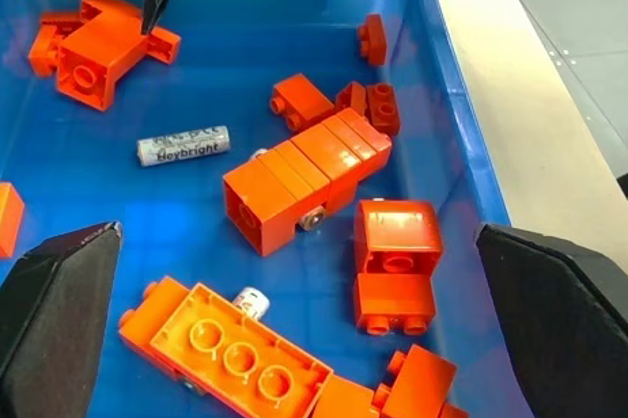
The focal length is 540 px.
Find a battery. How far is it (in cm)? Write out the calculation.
Position in the image: (169, 148)
Edge pixels: (137, 154), (228, 137)
Span in the image = sqrt((228 - 137)**2 + (154 - 137)**2) = 93 px
True span ~ 4.4 cm
Depth = focal length * true span / span in the image = 540 * 4.4 / 93 = 25.5 cm
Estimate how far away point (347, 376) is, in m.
0.20
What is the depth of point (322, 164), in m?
0.23
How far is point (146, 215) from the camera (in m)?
0.25
